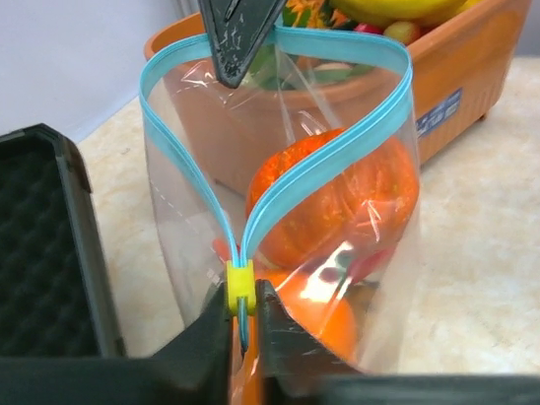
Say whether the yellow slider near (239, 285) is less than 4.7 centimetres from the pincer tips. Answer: yes
